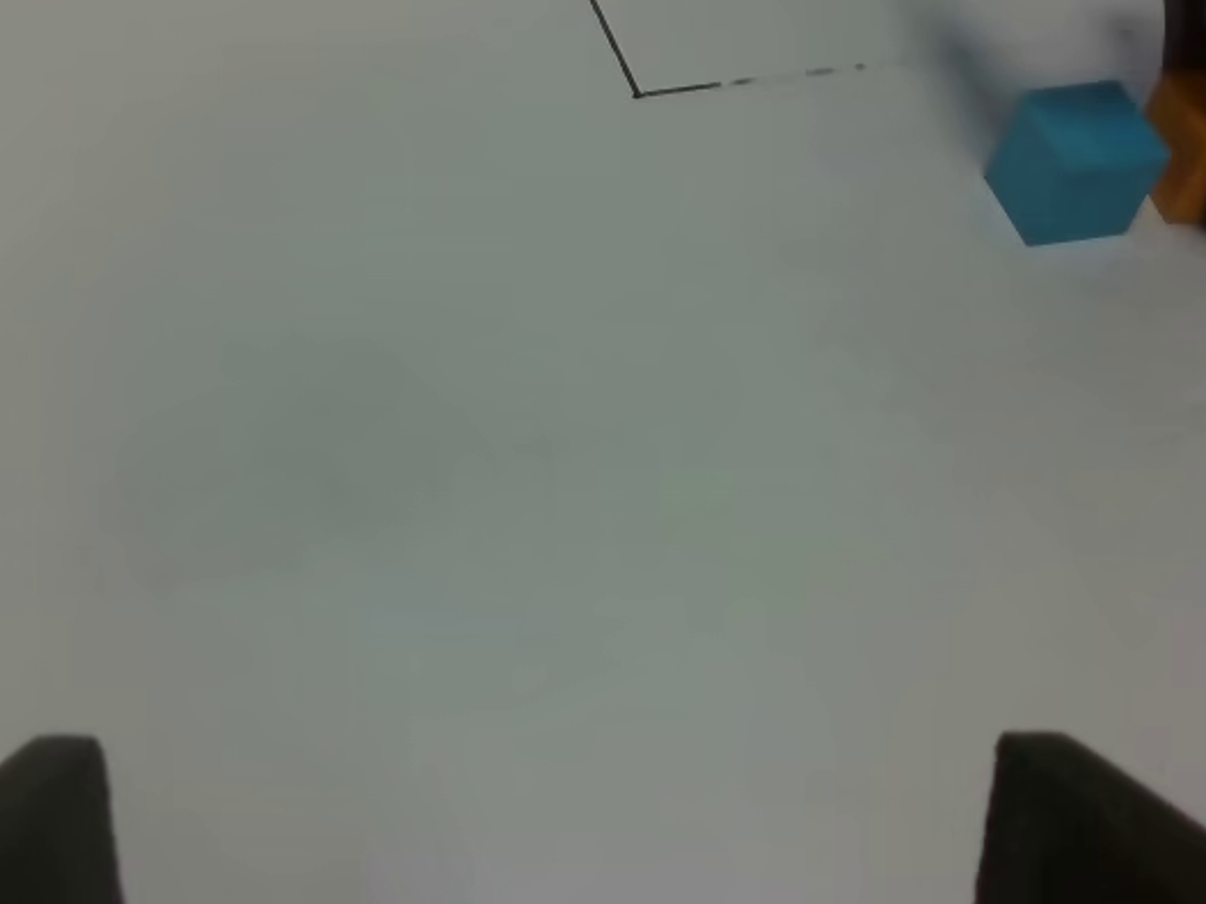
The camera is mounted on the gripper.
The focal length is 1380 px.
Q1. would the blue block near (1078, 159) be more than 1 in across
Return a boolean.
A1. True

